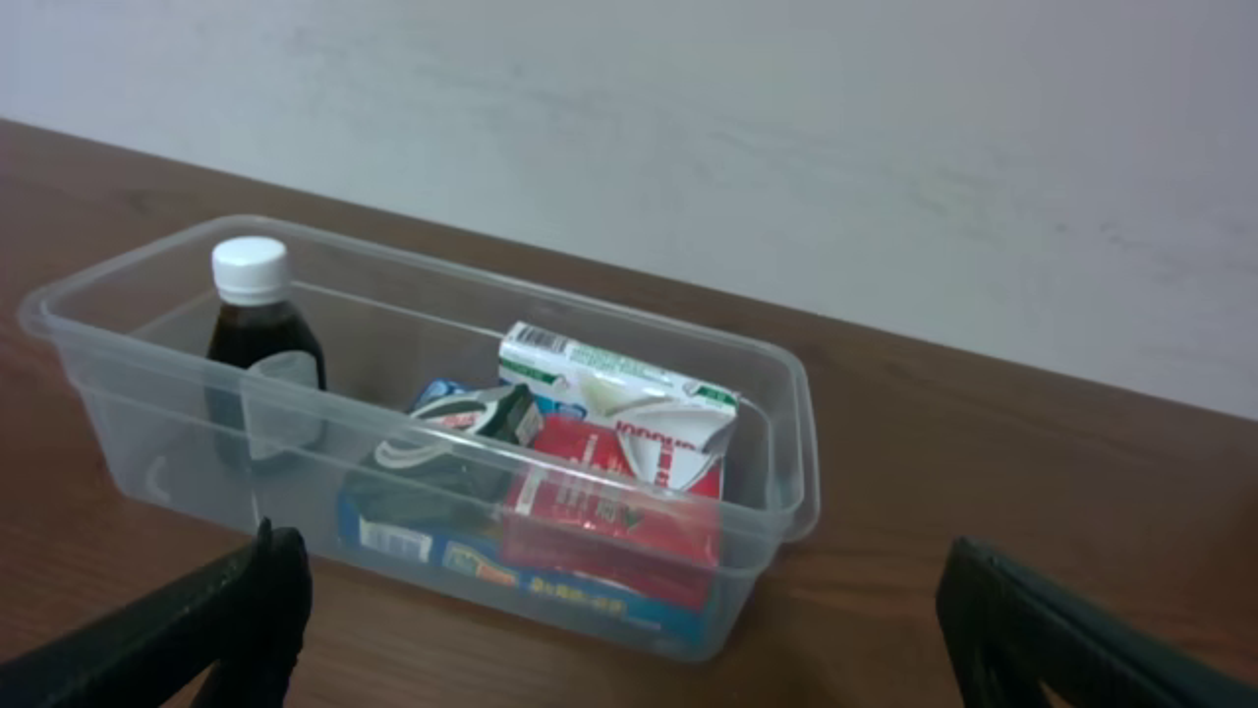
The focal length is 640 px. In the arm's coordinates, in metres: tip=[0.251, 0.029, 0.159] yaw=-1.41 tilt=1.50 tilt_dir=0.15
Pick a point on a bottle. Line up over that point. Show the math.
Bottle: pixel (258, 345)
Going straight down, the gripper lands: below the image
Error right in the image ≈ -0.156 m
Error up in the image ≈ 0.183 m
Image right, in the arm's axes = (cos(yaw), sin(yaw)) = (cos(-1.41), sin(-1.41)) = (0.160, -0.987)
Image up, in the arm's axes = (-sin(yaw), cos(yaw)) = (0.987, 0.160)
Move = error right × image right + error up × image up = -0.156 × (0.160, -0.987) + 0.183 × (0.987, 0.160) = (0.156, 0.183) m
Target = tip + move = (0.251, 0.029) + (0.156, 0.183) = (0.407, 0.212) m
Distance to move = √(0.156² + 0.183²) = 0.240 m
Lined up before moving (within 0.02 m)? 0.240 ≥ 0.02, so no
